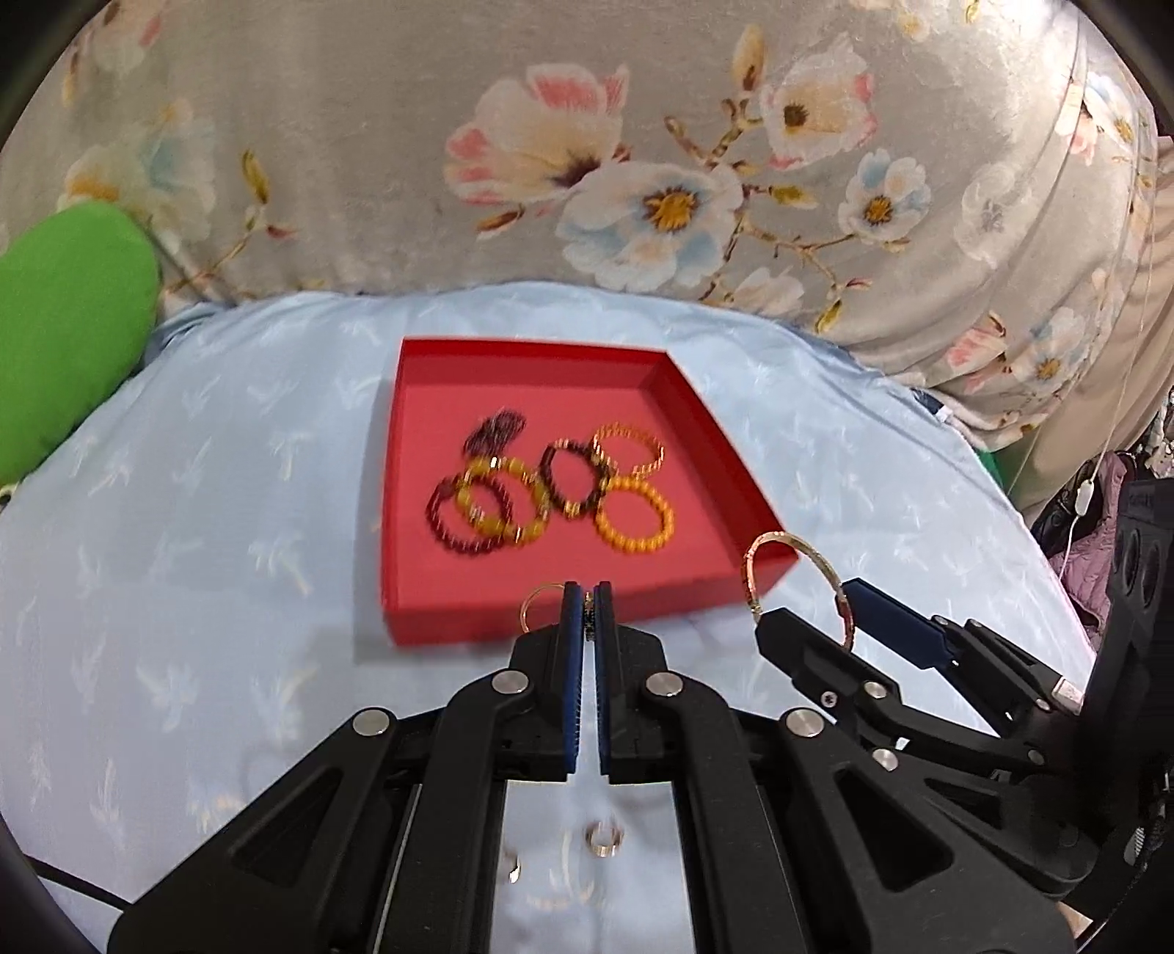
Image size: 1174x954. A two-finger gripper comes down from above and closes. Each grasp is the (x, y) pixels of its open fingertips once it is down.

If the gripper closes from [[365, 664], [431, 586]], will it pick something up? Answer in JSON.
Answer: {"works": true}

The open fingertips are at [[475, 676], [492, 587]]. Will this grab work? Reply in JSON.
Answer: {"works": true}

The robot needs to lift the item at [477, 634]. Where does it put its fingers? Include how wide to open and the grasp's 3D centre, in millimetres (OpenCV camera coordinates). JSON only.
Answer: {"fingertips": [[375, 649], [421, 600]], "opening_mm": 36, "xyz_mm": [-94, 74, 202]}

